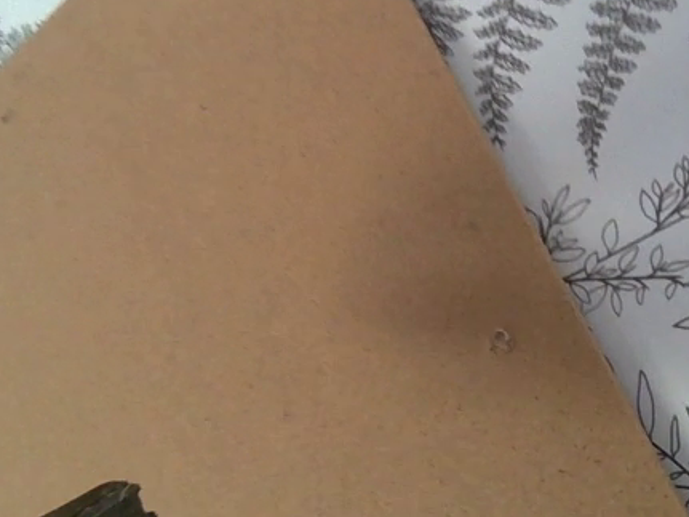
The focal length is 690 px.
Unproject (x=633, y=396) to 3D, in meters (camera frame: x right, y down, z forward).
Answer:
(0.047, 0.022, 0.105)

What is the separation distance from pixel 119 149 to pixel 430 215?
3.36 inches

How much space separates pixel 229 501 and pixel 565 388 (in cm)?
7.7

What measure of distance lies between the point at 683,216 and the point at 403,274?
50 mm

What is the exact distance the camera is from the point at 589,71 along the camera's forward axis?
0.113 m

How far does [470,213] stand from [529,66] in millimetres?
28

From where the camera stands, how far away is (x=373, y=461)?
12.8 centimetres

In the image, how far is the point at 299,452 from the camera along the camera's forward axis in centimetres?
13.8

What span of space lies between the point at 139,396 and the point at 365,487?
6.1 centimetres

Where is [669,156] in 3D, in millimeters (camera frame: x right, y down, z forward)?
(52, -17, 104)

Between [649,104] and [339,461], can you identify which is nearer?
[649,104]

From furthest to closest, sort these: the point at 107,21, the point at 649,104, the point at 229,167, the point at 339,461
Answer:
the point at 107,21 > the point at 229,167 > the point at 339,461 > the point at 649,104

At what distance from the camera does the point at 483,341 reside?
4.61 inches

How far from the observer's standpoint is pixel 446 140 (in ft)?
0.405

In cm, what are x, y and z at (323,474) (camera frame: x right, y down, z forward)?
(-0.3, 4.2, 13.4)

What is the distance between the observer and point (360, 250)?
5.24 inches

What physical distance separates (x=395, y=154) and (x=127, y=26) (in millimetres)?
83

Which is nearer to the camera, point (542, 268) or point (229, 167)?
point (542, 268)

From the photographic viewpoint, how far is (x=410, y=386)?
0.410ft

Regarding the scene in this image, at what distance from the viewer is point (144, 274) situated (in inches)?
6.53

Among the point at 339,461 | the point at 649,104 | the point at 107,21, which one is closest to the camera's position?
the point at 649,104

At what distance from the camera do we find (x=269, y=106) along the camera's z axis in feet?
0.487

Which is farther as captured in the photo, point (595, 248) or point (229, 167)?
point (229, 167)
